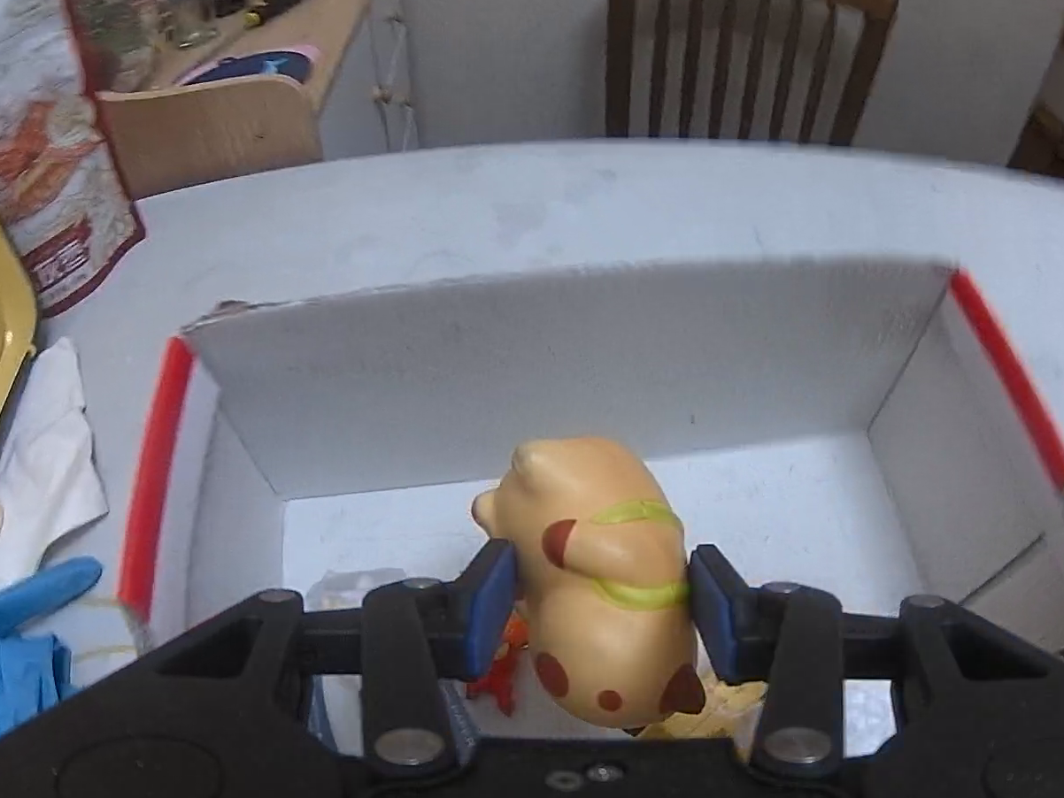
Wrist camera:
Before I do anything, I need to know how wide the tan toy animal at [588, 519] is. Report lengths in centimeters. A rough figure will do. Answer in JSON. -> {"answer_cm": 4}
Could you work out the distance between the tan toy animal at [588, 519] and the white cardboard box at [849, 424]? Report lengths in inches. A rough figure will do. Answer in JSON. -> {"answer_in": 7}
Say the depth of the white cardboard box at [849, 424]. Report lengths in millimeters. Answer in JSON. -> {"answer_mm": 293}
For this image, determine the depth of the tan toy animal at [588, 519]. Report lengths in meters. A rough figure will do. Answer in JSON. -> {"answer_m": 0.15}
